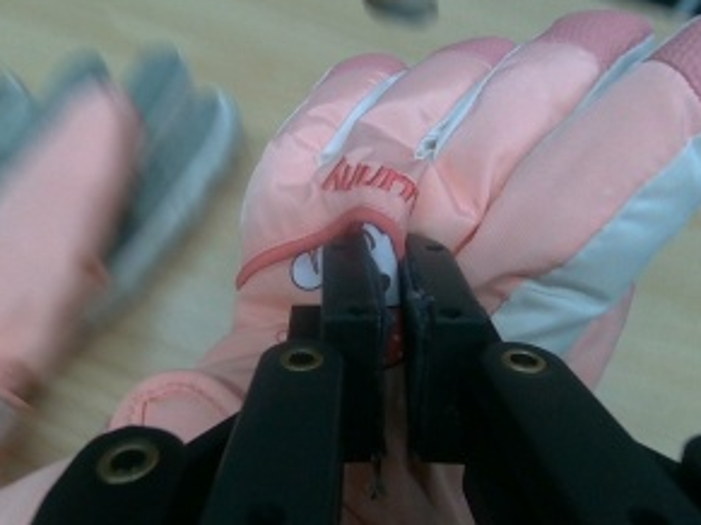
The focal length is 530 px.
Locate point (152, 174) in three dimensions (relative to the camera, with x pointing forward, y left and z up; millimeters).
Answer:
(197, 76, 34)

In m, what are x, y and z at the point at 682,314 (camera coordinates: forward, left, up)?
(0.232, -0.144, -0.022)

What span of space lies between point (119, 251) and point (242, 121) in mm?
101

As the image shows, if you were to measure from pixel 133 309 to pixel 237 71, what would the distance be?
0.144 metres

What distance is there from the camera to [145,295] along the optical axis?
19.7cm

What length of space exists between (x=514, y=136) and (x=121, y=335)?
0.488ft

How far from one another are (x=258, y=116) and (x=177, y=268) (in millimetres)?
93

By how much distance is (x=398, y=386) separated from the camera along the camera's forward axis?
0.092 m

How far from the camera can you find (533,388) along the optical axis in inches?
2.63

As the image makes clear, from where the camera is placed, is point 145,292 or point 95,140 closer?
point 95,140

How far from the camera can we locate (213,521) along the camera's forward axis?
0.047 m

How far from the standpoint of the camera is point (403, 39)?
0.307 meters

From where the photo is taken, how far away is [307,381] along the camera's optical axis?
2.68 inches

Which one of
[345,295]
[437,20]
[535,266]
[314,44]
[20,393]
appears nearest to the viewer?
[345,295]

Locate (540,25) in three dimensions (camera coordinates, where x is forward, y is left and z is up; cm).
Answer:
(33.7, -12.2, 15.2)

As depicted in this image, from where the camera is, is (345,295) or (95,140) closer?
(345,295)

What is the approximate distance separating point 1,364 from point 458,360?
134 millimetres

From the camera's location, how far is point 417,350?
3.16 inches

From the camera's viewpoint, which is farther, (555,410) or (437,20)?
(437,20)

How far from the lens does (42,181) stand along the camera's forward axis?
0.516 feet

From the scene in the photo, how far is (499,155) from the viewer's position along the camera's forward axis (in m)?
0.117

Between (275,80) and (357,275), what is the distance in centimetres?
21.1

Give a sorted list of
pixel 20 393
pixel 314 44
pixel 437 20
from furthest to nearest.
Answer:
1. pixel 437 20
2. pixel 314 44
3. pixel 20 393
